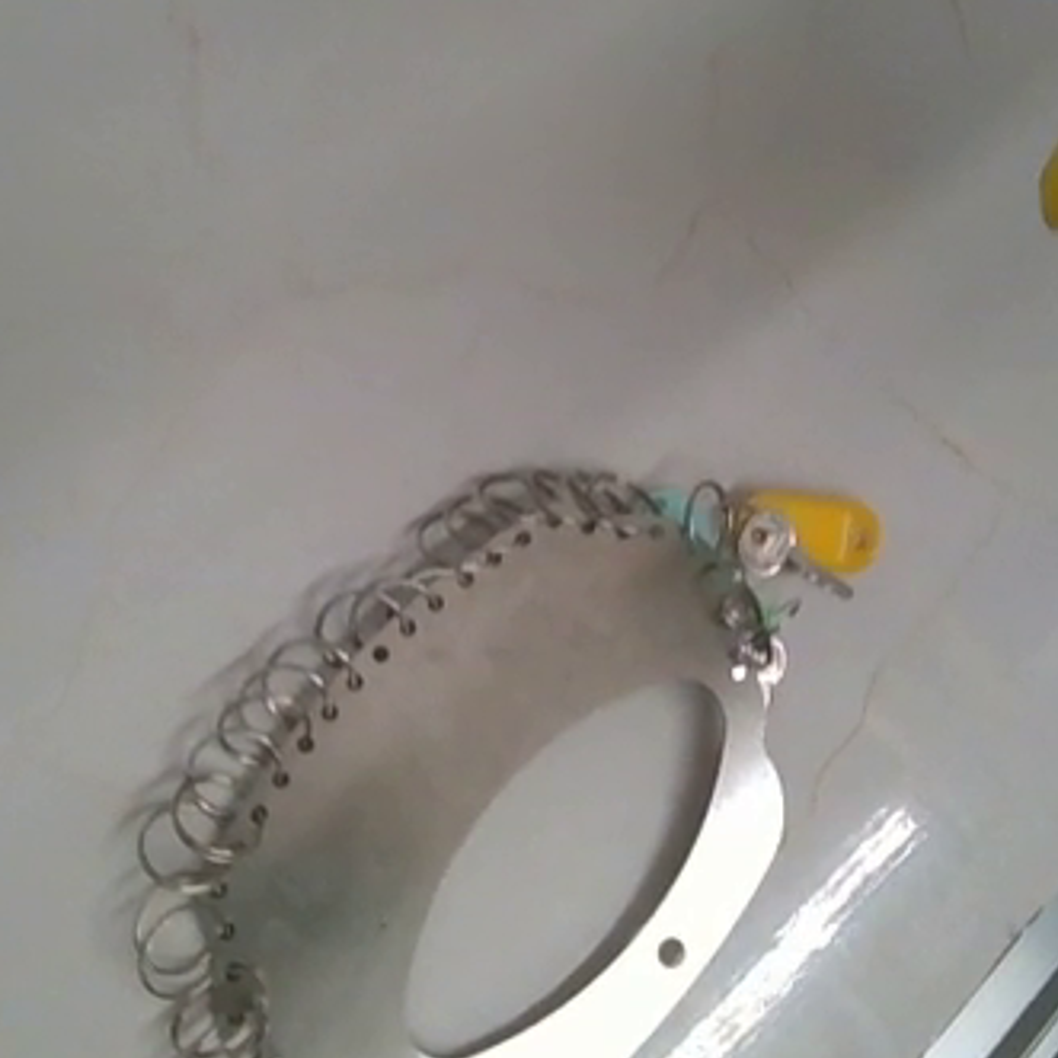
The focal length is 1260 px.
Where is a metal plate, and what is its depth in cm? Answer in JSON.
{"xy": [576, 618], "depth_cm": 34.0}
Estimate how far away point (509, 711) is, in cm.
33.0
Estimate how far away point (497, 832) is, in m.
0.322
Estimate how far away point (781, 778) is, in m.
0.352
